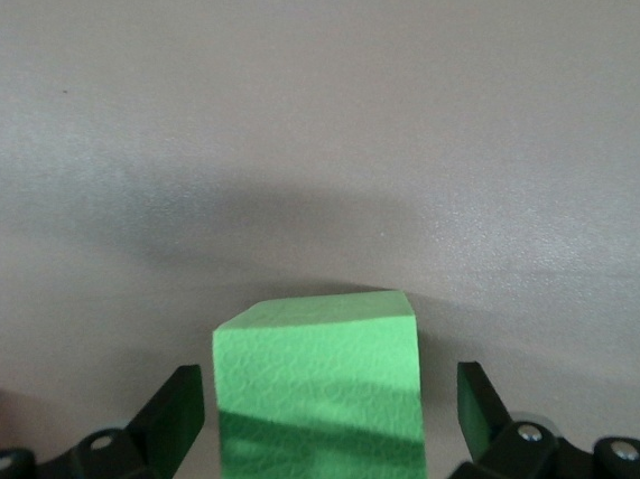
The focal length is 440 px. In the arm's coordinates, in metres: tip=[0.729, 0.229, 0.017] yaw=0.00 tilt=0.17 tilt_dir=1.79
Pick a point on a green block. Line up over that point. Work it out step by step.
Green block: at (318, 384)
Where the gripper would land: (331, 369)
Offset right in the image: about 0.000 m
Offset up in the image: about 0.008 m, ignoring height (the point only appears below the landing spot because of the viewpoint)
Image right, in the arm's axes = (cos(yaw), sin(yaw)) = (cos(0.00), sin(0.00)) = (1.000, 0.000)
Image up, in the arm's axes = (-sin(yaw), cos(yaw)) = (0.000, 1.000)
Move = offset right * image right + offset up * image up = 0.000 * (1.000, 0.000) + 0.008 * (0.000, 1.000) = (0.000, 0.008) m
Target = tip + move = (0.729, 0.229) + (0.000, 0.008) = (0.729, 0.237) m
Length of the move = sqrt(0.000^2 + 0.008^2) = 0.008 m
Lined up before the move (within 0.02 m)? 0.008 < 0.02, so yes
